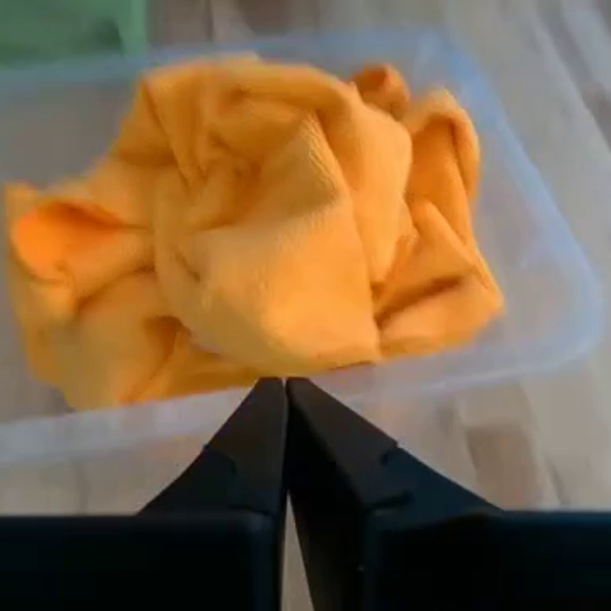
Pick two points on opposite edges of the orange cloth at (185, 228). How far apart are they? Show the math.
Actual size ≈ 19.6 cm
Opposite edges: (13, 256), (477, 181)
Size in pixels = √((477 − 13)² + (256 − 181)²) = 470 px
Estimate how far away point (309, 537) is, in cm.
8.4
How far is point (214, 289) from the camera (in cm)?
19.7
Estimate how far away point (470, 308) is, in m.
0.223
